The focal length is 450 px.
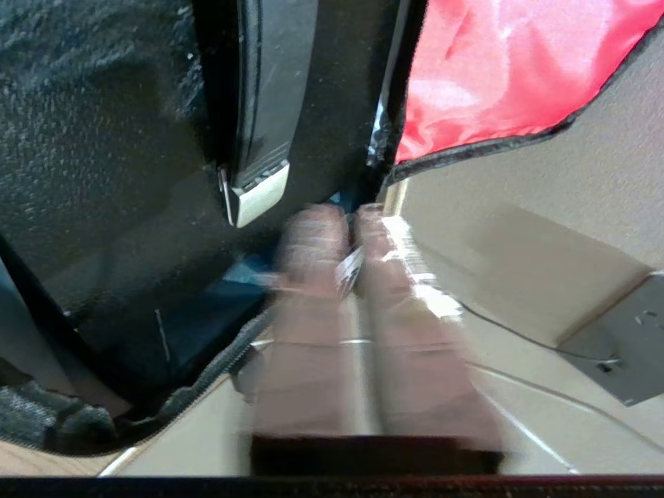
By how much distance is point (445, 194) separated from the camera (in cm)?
52.0

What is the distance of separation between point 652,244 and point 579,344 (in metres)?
0.165

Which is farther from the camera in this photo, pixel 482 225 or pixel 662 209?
pixel 482 225

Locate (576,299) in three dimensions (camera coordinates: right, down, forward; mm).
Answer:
(250, 52, 465)

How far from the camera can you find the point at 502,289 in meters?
0.543

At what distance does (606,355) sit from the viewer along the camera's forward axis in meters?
0.477

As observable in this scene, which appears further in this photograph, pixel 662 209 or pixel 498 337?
pixel 498 337

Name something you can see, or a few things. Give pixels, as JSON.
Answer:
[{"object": "case", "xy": [72, 137]}]

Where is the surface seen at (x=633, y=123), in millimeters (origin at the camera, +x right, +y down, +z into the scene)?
(218, -91, 331)

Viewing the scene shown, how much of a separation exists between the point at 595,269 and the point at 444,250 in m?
0.188

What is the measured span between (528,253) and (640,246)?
0.109 m

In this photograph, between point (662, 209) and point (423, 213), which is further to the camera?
point (423, 213)

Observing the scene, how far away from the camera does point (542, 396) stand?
0.607 m

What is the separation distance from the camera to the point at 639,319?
42.4 centimetres

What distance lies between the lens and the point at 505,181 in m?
0.446

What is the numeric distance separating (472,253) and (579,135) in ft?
0.676

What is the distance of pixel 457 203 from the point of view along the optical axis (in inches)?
20.21

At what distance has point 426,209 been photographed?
0.562 meters
